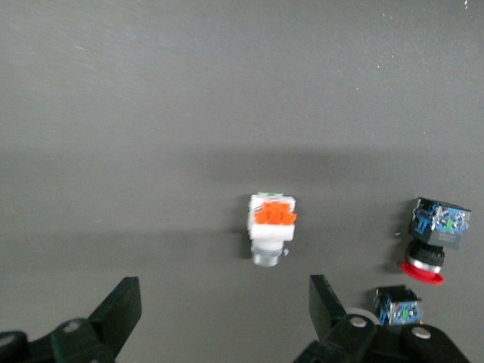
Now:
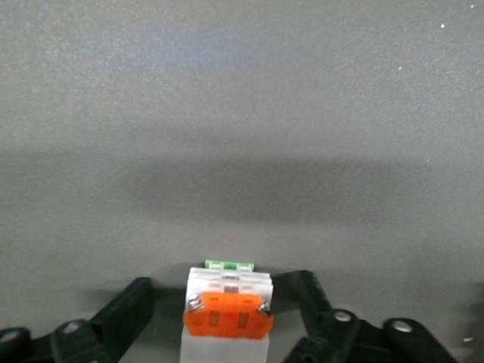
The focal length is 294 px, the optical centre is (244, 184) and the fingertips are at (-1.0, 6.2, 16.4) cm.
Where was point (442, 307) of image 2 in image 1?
[383, 216]
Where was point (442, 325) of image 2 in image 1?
[383, 226]
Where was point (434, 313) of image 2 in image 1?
[379, 220]
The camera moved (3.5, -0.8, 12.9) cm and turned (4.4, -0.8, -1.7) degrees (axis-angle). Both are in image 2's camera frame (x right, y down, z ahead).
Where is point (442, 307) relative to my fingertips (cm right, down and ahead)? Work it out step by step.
In image 1: (383, 216)
Lens distortion: small
Without the rotation = (383, 216) rotated by (-4.4, 0.8, 1.7) degrees = (388, 244)
Disparity in y = 244 - 307 = -63 px
Pixels from centre = 244 - 184 = 60 px
Depth = (focal length * move down - pixels from centre * move ahead) / disparity = (294 * (-0.8) - 60 * 12.9) / (-63) = (-235.2 - 774) / (-63) = -1009.2 / (-63) = 16.0 cm
Right of the camera ~ 10.9 cm
Down from the camera ~ 6.8 cm
From the fingertips = (right, down, depth) - fingertips = (10.9, 6.8, 16.0) - (-1.0, 6.2, 16.4) = (11.9, 0.6, -0.4) cm
Would the fingertips close on that exact spot? no
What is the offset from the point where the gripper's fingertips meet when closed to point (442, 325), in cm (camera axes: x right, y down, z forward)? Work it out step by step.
In image 1: (383, 226)
Lens distortion: small
Without the rotation = (383, 226) rotated by (-4.4, 0.8, 1.7) degrees = (388, 254)
Disparity in y = 254 - 325 = -71 px
Pixels from centre = 254 - 184 = 70 px
Depth = (focal length * move down - pixels from centre * move ahead) / disparity = (294 * (-0.8) - 70 * 12.9) / (-71) = (-235.2 - 903) / (-71) = -1138.2 / (-71) = 16.0 cm
Right of the camera ~ 10.9 cm
Down from the camera ~ 7.8 cm
From the fingertips = (right, down, depth) - fingertips = (10.9, 7.8, 16.0) - (-1.0, 6.2, 16.4) = (11.9, 1.6, -0.4) cm
Would the fingertips close on that exact spot? no
